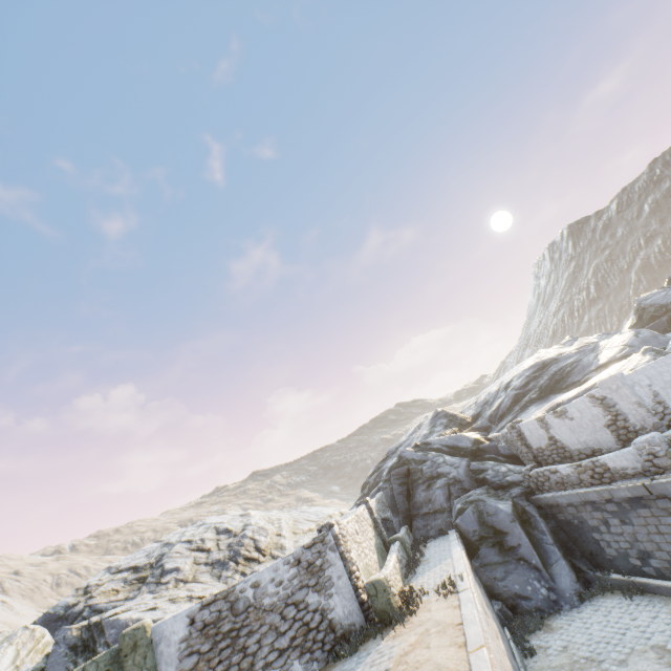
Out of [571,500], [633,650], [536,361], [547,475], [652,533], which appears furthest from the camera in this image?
[536,361]

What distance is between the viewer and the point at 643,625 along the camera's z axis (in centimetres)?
1020

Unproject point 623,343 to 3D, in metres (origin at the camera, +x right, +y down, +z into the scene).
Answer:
(20.44, 0.56, 23.83)

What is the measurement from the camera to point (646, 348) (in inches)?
680

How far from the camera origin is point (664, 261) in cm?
7638

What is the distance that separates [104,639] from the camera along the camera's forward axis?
1058 cm

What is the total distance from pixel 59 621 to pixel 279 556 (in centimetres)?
922

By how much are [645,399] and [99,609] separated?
74.7 ft

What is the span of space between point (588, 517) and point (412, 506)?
8.99 m

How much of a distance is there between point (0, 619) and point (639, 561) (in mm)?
74522

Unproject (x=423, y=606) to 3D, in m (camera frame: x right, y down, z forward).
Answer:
(2.64, 8.19, 10.13)

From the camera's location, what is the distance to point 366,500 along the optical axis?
670 inches

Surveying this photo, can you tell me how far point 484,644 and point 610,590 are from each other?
9.66m

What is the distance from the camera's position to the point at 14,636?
11.5 m

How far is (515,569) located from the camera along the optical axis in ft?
46.5

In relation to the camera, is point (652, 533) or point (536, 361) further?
point (536, 361)

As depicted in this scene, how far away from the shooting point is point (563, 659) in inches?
412

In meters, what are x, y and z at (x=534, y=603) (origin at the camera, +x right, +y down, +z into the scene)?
(7.86, 10.59, 13.27)

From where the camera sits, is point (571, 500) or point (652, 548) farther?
point (571, 500)

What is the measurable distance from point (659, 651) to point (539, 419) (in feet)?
26.3

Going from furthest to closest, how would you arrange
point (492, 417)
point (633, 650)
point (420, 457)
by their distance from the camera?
point (492, 417), point (420, 457), point (633, 650)

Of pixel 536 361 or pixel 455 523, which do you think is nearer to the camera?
pixel 455 523

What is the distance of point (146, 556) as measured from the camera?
18.6 metres
